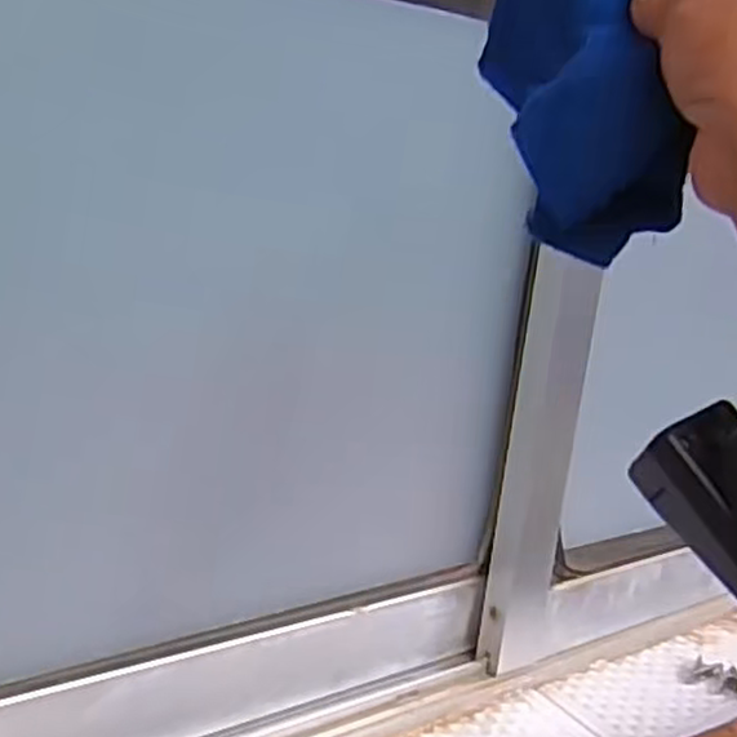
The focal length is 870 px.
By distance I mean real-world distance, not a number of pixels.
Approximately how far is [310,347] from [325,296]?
35 mm

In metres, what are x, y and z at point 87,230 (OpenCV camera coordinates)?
(-0.165, -0.081, 0.515)

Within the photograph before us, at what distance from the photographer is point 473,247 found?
0.574 m

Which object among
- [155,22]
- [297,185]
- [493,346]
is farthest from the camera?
[493,346]

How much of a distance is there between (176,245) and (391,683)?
352mm

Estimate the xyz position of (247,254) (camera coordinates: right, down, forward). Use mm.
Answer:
(-77, -72, 555)

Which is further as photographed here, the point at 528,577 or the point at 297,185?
the point at 528,577

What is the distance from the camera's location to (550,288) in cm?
62.2

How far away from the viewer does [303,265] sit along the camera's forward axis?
0.563 m

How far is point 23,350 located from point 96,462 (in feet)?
0.267

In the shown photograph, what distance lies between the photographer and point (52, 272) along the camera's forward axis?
0.514 m

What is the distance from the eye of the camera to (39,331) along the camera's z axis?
51.7cm

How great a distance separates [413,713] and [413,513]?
14.6 cm

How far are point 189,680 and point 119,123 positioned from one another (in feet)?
1.118

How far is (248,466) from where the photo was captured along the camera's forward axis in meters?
0.574

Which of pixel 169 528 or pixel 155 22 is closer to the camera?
pixel 155 22

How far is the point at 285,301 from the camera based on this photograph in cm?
56.7

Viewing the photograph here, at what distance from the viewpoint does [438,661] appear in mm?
689

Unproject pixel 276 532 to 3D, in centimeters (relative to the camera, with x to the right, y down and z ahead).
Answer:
(-6.0, 10.8, 58.0)

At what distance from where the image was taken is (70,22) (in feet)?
1.533

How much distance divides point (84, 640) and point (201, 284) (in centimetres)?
22.8

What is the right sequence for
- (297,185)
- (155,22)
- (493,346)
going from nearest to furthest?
1. (155,22)
2. (297,185)
3. (493,346)
